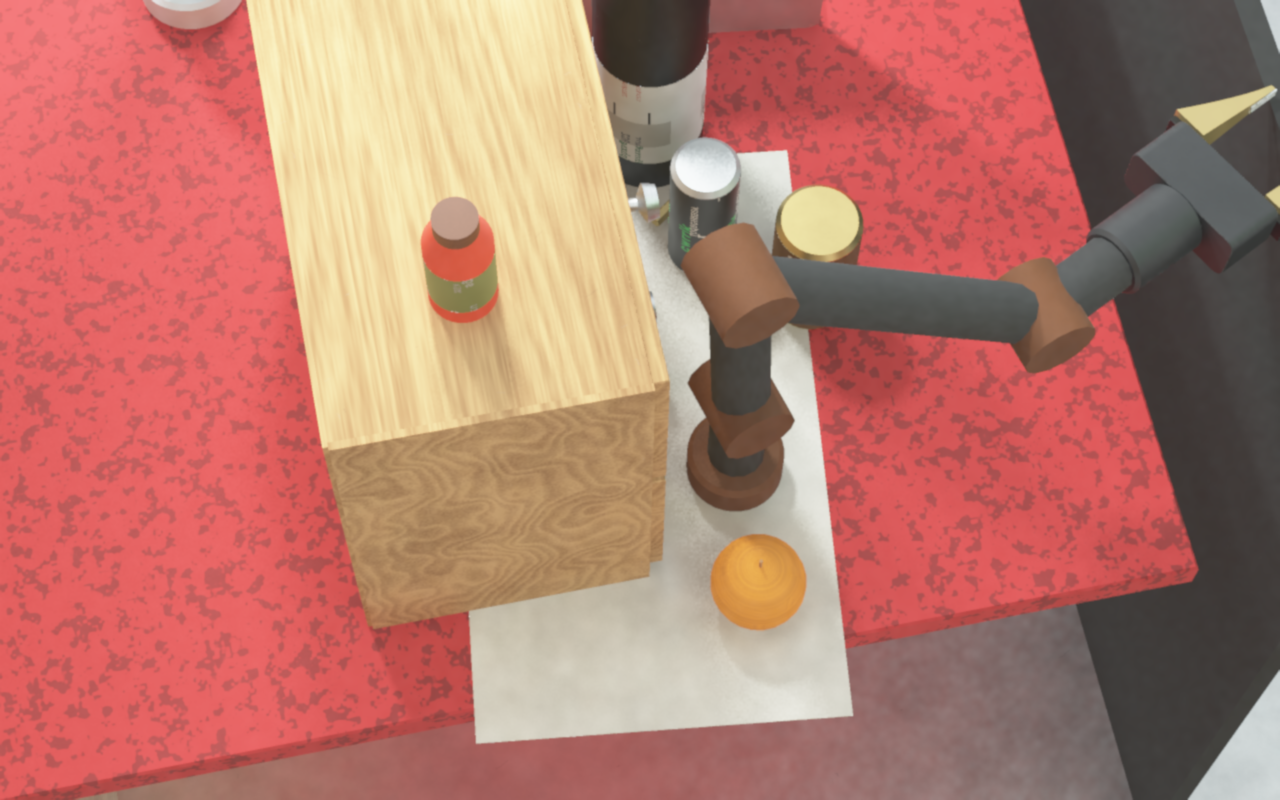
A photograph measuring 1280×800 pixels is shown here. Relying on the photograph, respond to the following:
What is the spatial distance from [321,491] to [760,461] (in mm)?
335

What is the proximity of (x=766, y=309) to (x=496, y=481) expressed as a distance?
21.7 cm

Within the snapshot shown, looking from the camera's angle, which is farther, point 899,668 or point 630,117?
point 899,668

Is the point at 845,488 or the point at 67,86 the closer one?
the point at 845,488

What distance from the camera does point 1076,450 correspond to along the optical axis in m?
2.03

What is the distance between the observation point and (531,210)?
1.73m

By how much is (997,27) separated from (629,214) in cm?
57.1

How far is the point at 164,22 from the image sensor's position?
7.146 ft

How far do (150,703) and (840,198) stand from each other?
63.4 cm

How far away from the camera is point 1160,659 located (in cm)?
255.1

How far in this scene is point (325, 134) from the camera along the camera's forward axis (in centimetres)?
175.6

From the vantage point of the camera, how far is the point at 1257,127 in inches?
78.94

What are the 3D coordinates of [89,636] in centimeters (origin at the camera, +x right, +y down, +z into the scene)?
(-40.9, 17.6, 196.2)

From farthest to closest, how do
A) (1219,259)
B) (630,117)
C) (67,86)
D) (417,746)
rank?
1. (417,746)
2. (67,86)
3. (630,117)
4. (1219,259)

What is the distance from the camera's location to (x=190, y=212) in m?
2.11

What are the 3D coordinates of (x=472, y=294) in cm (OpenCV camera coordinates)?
(-10.6, -6.7, 166.5)

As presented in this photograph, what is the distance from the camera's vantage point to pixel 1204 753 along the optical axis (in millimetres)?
2466
